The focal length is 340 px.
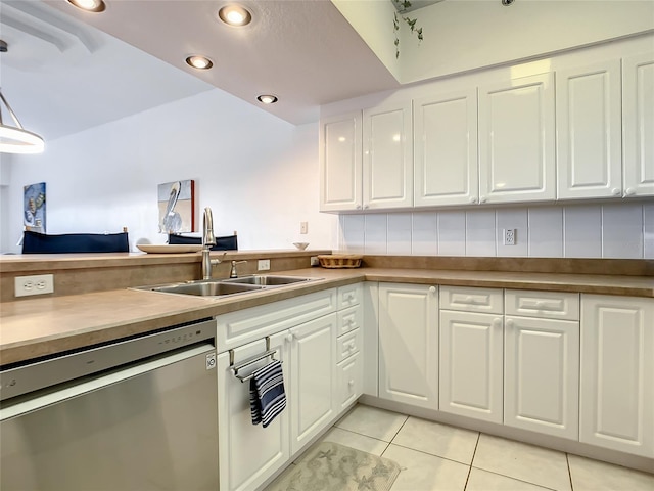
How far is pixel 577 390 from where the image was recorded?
166 cm

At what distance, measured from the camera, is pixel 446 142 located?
2.24 m

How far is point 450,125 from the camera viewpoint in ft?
7.30

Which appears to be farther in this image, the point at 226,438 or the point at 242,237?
the point at 242,237

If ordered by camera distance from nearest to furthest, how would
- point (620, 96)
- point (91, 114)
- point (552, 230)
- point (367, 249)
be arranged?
1. point (620, 96)
2. point (552, 230)
3. point (367, 249)
4. point (91, 114)

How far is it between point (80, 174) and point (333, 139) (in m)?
4.99

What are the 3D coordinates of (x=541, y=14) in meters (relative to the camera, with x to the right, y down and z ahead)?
(1.24, -1.33, 1.99)

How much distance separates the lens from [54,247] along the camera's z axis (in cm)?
247

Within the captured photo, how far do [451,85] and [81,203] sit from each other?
5769 mm

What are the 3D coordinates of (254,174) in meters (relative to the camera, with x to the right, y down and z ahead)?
(-0.74, -0.73, 3.56)

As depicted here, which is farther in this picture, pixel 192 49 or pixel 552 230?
pixel 552 230

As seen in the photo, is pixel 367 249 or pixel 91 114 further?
pixel 91 114

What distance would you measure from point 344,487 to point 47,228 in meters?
6.97

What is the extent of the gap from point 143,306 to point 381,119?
1.99 m

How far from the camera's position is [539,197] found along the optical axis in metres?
1.99

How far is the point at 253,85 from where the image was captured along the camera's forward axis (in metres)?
2.29

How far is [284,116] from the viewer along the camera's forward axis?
2.93 meters

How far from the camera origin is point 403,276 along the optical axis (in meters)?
2.04

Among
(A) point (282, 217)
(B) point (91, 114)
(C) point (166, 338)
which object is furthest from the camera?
(B) point (91, 114)

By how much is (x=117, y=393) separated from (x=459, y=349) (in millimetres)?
1647

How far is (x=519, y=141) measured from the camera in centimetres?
203

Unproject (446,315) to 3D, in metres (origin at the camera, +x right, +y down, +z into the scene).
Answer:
(0.67, 0.39, 1.94)

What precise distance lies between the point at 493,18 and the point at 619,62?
74cm
